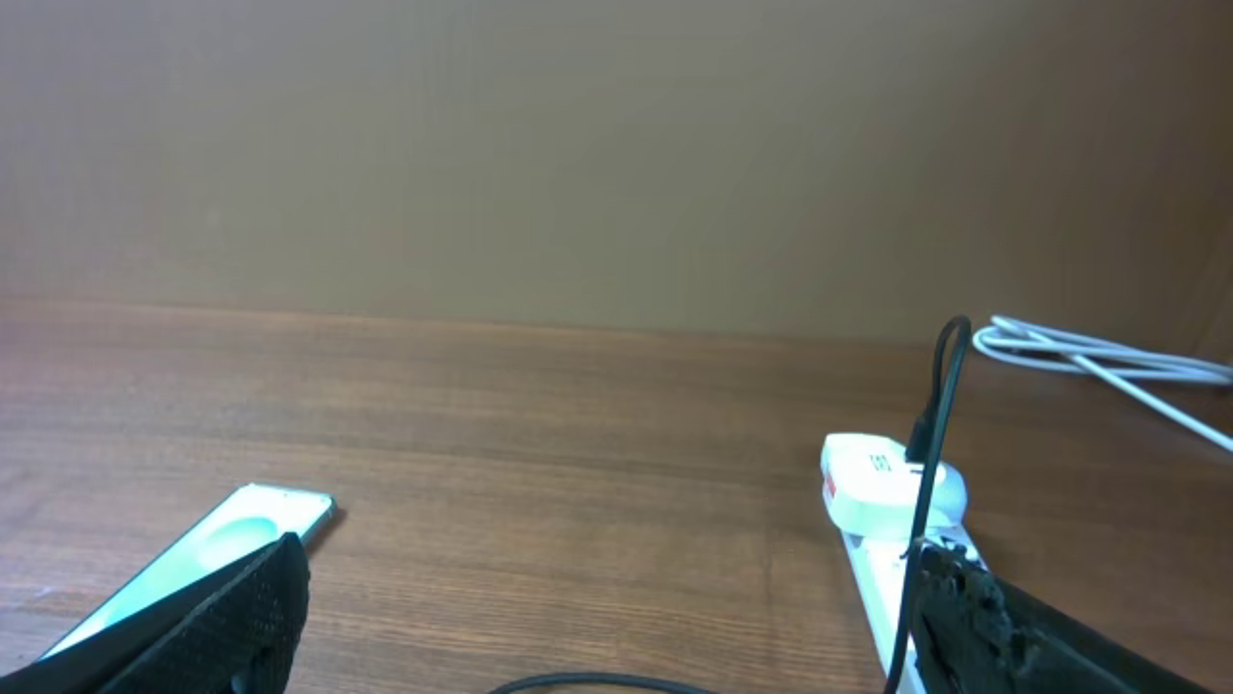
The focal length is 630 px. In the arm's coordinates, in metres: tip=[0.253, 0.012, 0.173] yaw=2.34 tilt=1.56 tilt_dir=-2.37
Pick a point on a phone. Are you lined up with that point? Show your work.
Phone: pixel (262, 511)
Spot straight below the gripper: below the picture
Gap right in the picture ≈ -0.205 m
Gap up in the picture ≈ 0.219 m
Picture right, in the arm's axes = (cos(yaw), sin(yaw)) = (cos(2.34), sin(2.34)) = (-0.696, 0.718)
Picture up, in the arm's axes = (-sin(yaw), cos(yaw)) = (-0.718, -0.696)
Move = gap right × picture right + gap up × picture up = -0.205 × (-0.696, 0.718) + 0.219 × (-0.718, -0.696) = (-0.015, -0.300) m
Goal = tip + move = (0.253, 0.012) + (-0.015, -0.300) = (0.238, -0.288) m
Distance to move = √((-0.015)² + (-0.300)²) = 0.300 m
Lined up (within 0.02 m)? 0.300 ≥ 0.02, so no
